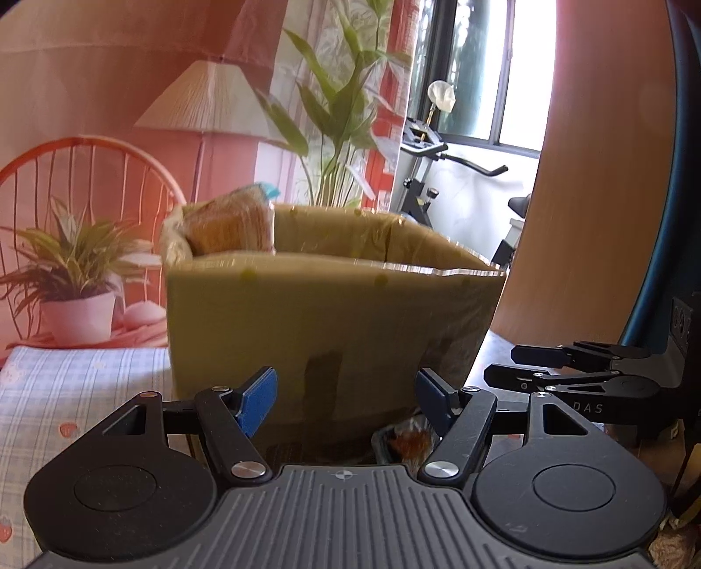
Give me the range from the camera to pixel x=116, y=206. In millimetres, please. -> 393
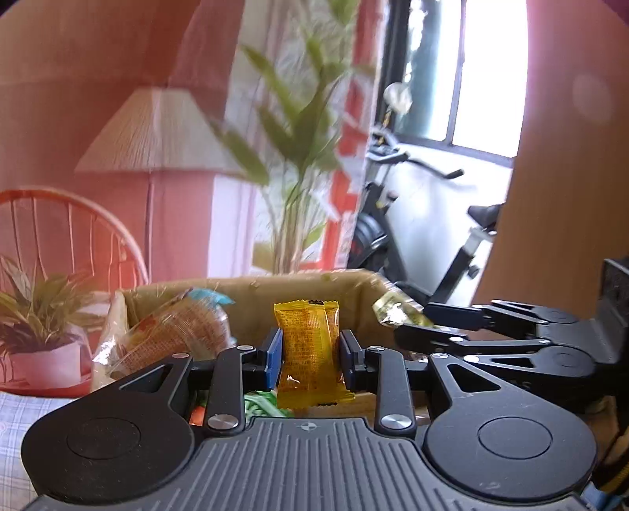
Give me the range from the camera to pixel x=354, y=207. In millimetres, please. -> 714
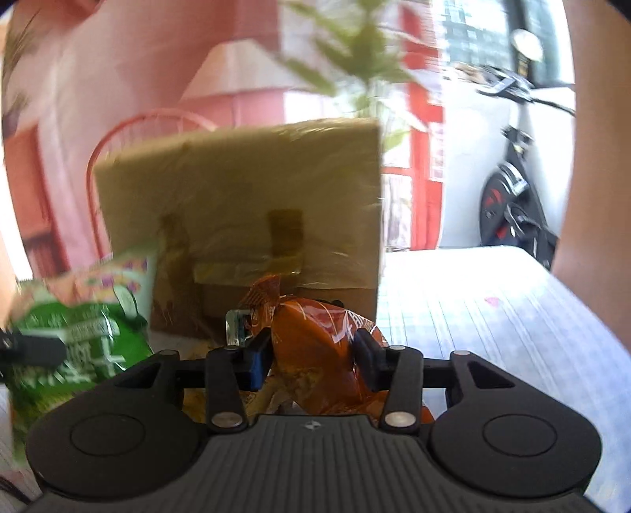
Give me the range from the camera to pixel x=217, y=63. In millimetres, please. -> 495
